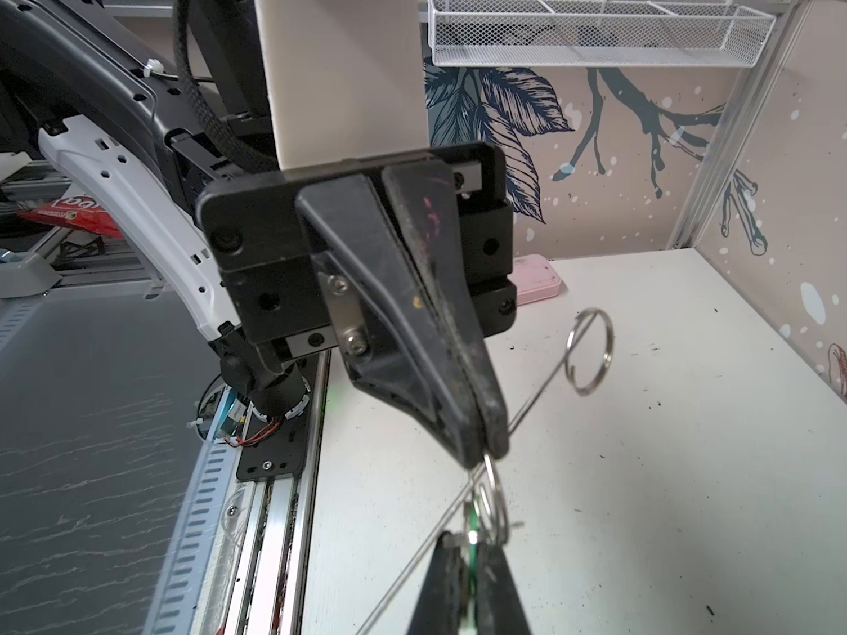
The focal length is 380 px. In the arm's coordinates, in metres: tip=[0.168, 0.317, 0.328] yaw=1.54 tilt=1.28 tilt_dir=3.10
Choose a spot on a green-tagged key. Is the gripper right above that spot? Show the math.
Green-tagged key: pixel (473, 521)
Spot straight below the gripper: (464, 548)
Gap right in the image ≈ 0.002 m
Gap up in the image ≈ 0.002 m
Image right, in the arm's axes = (cos(yaw), sin(yaw)) = (cos(1.54), sin(1.54)) = (0.031, 1.000)
Image up, in the arm's axes = (-sin(yaw), cos(yaw)) = (-1.000, 0.031)
Move = gap right × image right + gap up × image up = 0.002 × (0.031, 1.000) + 0.002 × (-1.000, 0.031) = (-0.002, 0.002) m
Goal = tip + move = (0.168, 0.317) + (-0.002, 0.002) = (0.166, 0.319) m
Distance to move = √((-0.002)² + 0.002²) = 0.003 m
Lined up (within 0.02 m)? 0.003 < 0.02, so yes
